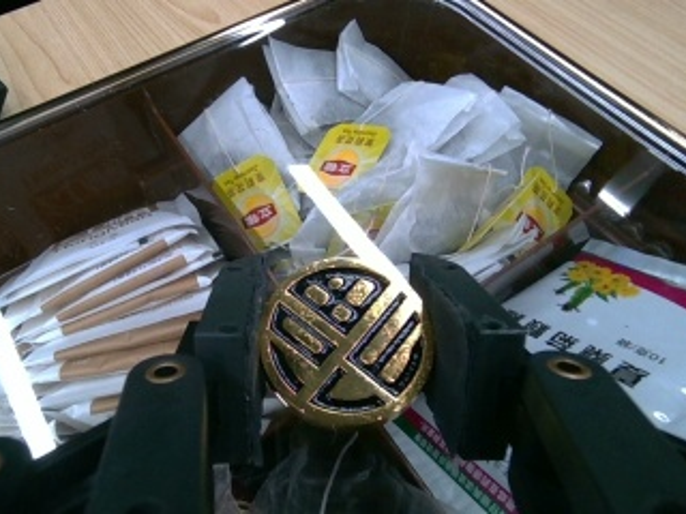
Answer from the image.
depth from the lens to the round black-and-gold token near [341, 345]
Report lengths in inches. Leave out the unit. 3.2
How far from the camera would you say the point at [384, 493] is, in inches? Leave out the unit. 4.0
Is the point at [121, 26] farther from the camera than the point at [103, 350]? Yes.
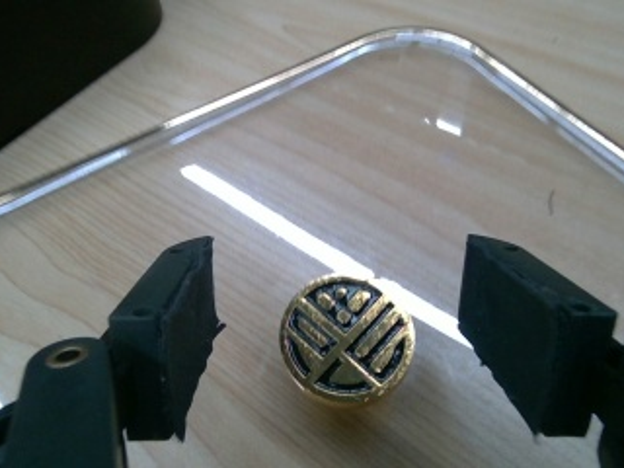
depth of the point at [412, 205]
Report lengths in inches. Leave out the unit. 6.2
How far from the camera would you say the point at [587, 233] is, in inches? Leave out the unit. 5.8
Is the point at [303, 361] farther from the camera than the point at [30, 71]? No.
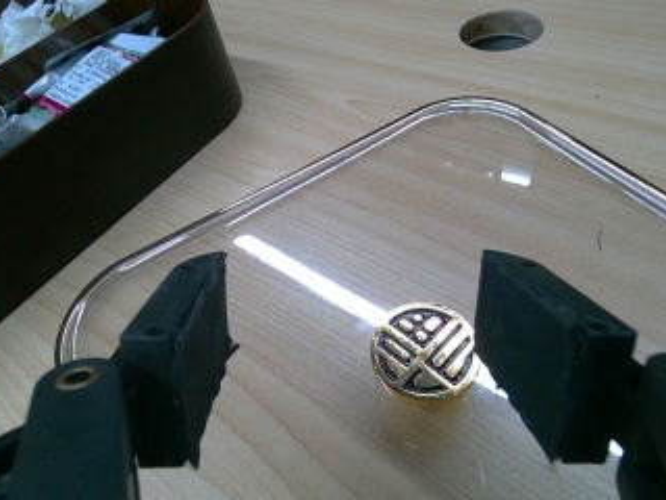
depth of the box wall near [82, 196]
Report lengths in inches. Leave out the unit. 8.7
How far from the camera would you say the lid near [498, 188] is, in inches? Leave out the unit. 8.4
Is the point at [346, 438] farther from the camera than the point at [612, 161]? No.
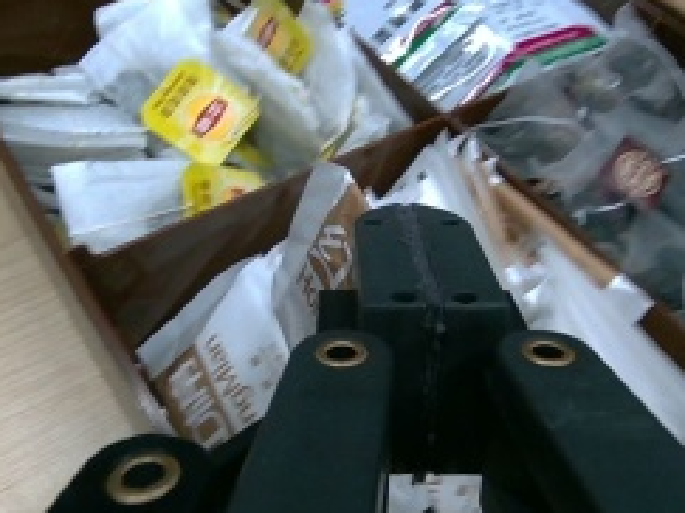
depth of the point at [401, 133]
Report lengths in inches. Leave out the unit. 7.5
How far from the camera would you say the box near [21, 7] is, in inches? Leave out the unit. 8.4
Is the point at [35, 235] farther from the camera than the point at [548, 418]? Yes.
